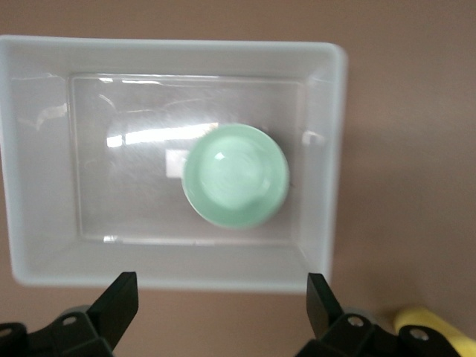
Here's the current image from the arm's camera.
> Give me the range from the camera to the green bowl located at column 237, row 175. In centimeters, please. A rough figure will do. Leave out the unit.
37
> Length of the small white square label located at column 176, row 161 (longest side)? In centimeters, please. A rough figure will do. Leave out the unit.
4
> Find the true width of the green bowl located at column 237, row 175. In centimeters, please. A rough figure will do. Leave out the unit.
13
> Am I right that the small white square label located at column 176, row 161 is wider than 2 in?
No
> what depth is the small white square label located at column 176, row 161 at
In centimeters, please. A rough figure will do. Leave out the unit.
37
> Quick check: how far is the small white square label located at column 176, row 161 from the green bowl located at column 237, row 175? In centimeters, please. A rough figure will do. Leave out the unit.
8
